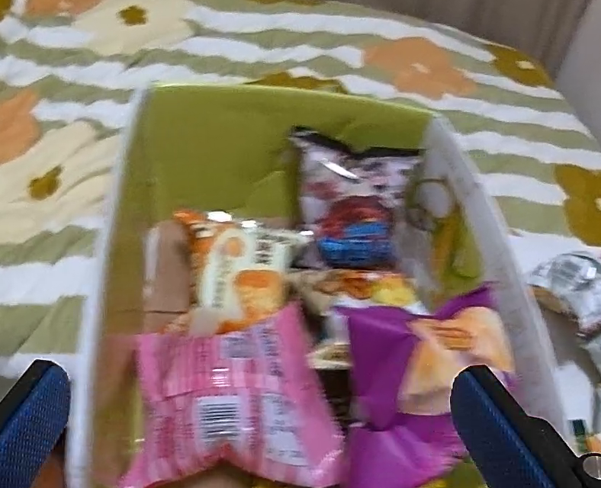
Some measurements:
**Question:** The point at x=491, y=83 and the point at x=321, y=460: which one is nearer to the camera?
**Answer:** the point at x=321, y=460

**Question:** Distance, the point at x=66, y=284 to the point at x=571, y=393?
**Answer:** 56.8 centimeters

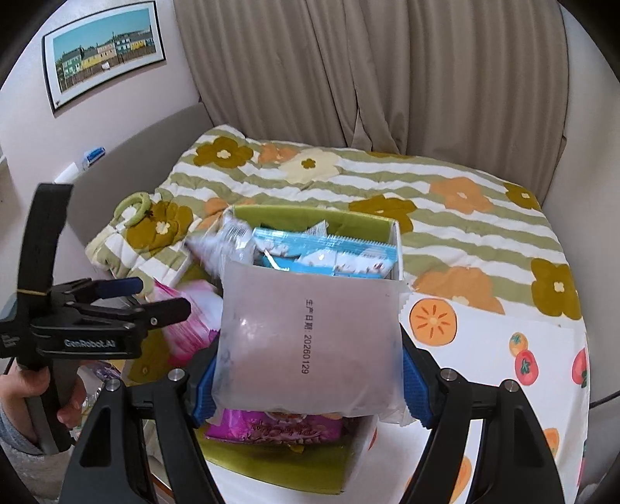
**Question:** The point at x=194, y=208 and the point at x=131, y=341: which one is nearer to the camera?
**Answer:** the point at x=131, y=341

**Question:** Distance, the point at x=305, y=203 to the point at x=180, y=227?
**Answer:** 48.8 centimeters

